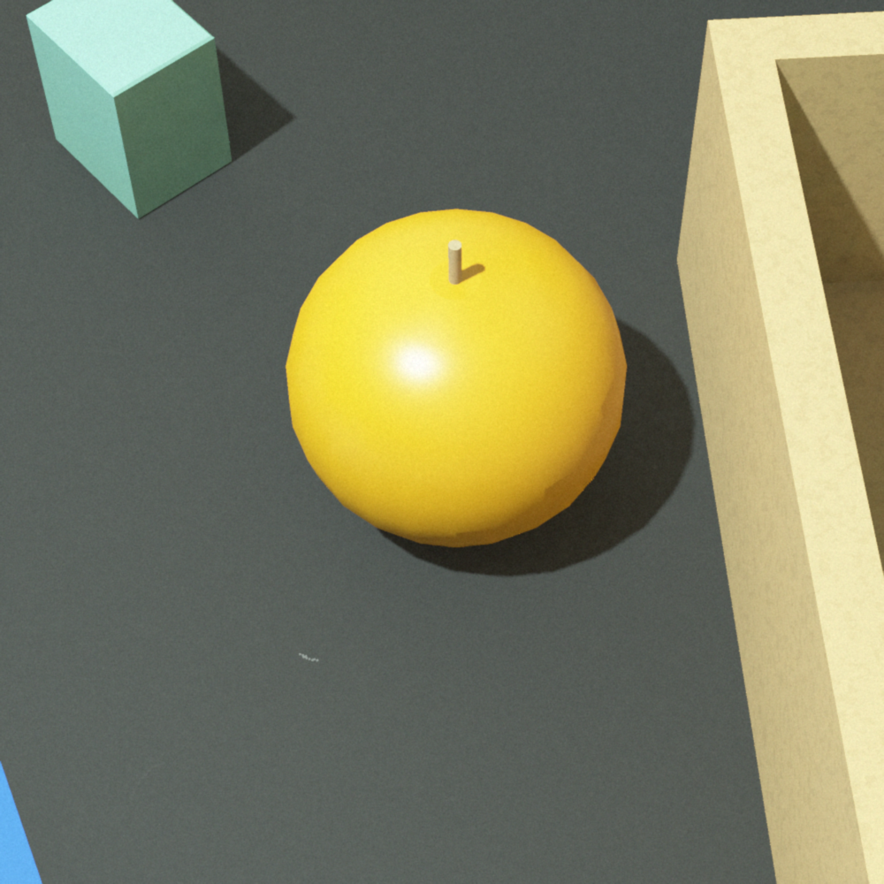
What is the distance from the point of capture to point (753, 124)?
1.296 feet

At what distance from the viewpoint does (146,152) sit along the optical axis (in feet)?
1.534

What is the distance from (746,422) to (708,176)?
5.9 cm

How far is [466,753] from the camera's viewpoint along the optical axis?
402 mm

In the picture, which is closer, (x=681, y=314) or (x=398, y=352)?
(x=398, y=352)

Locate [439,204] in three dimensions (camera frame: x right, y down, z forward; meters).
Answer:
(-0.001, -0.056, 0.483)

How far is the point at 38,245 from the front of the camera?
47.8 centimetres

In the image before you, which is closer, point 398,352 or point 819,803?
point 819,803

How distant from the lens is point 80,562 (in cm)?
42.8

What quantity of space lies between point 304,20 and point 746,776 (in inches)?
9.06

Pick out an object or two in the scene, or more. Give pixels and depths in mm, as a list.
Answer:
- block (133, 95): 452 mm

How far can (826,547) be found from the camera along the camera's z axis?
341 mm

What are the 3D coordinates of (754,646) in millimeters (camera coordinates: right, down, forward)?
(61, 40, 397)

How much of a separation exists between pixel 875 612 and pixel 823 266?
144mm

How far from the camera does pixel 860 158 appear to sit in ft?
1.413

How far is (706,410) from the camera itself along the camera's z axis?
0.441 m

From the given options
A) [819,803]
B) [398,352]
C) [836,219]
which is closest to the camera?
[819,803]

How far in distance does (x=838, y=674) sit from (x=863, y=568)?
2.1cm
